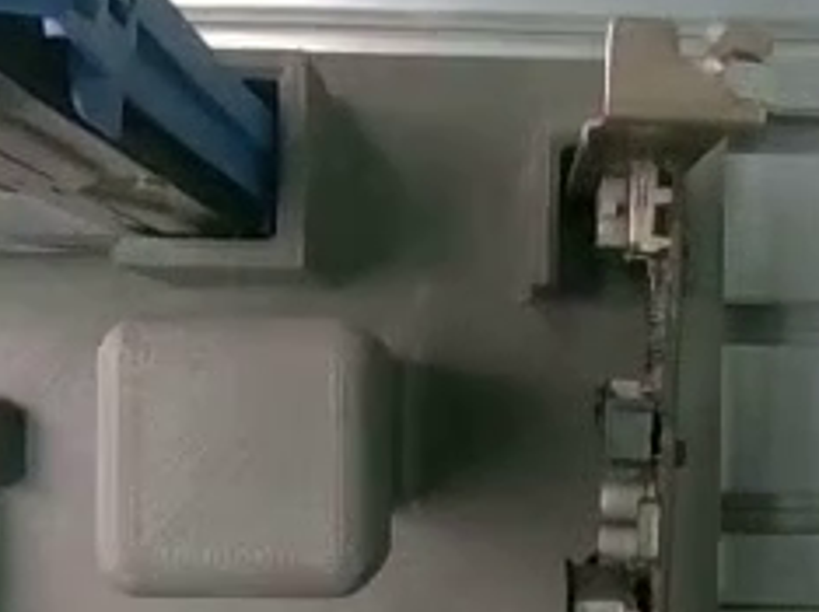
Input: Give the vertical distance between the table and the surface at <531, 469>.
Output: 0 mm
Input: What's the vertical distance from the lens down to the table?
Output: 284 mm
